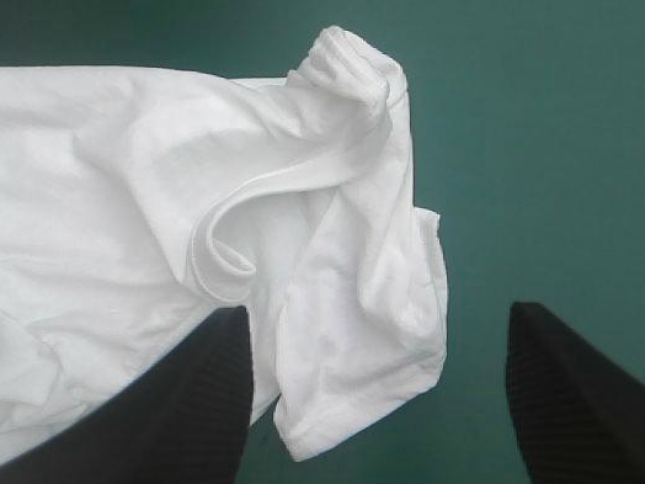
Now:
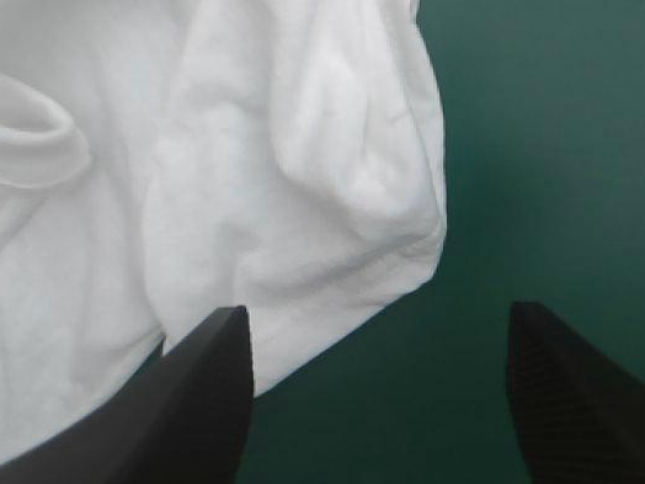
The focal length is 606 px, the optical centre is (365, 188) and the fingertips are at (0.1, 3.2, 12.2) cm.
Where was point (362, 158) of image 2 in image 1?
[406, 304]
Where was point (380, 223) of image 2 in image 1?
[415, 340]
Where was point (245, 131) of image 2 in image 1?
[338, 285]
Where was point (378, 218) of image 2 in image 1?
[414, 337]
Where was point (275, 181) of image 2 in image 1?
[351, 316]
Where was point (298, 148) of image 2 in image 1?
[372, 295]
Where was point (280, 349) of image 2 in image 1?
[340, 422]
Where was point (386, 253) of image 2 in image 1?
[412, 362]
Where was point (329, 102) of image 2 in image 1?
[390, 272]
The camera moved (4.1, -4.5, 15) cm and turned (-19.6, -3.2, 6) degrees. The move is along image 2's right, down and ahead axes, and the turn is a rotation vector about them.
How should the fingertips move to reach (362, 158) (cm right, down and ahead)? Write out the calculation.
Match in image 1: (406, 304)
Lens distortion: small
Without the rotation = (406, 304) rotated by (19.6, 3.2, -6) degrees = (441, 88)
Shift in x = 441 - 362 = 79 px
Pixels from centre = 441 - 365 = 76 px
Depth = (focal length * move right - pixels from centre * move ahead) / shift = (606 * 4.1 - 76 * 15) / 79 = (2484.6 - 1140) / 79 = 1344.6 / 79 = 17.0 cm
Right of the camera = (x - centre x) * depth / focal length = (362 - 365) * 17.0 / 606 = -0.1 cm
Down from the camera = (y - centre y) * depth / focal length = (158 - 188) * 17.0 / 606 = -0.8 cm
From the fingertips = (right, down, depth) - fingertips = (-0.1, -0.8, 17.0) - (0.1, 3.2, 12.2) = (-0.2, -4.0, 4.8) cm
If I closed now, would that point be between the fingertips? no
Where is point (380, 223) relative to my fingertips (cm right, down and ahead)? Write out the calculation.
Match in image 1: (415, 340)
Lens distortion: small
Without the rotation = (415, 340) rotated by (19.6, 3.2, -6) degrees = (452, 122)
Shift in y = 122 - 223 = -101 px
Pixels from centre = 122 - 188 = -66 px
Depth = (focal length * move down - pixels from centre * move ahead) / shift = (606 * (-4.5) - (-66) * 15) / (-101) = (-2727 - (-990)) / (-101) = -1737 / (-101) = 17.2 cm
Right of the camera = (x - centre x) * depth / focal length = (380 - 365) * 17.2 / 606 = 0.4 cm
Down from the camera = (y - centre y) * depth / focal length = (223 - 188) * 17.2 / 606 = 1.0 cm
From the fingertips = (right, down, depth) - fingertips = (0.4, 1.0, 17.2) - (0.1, 3.2, 12.2) = (0.3, -2.2, 5.0) cm
If I closed now, would that point be between the fingertips? no
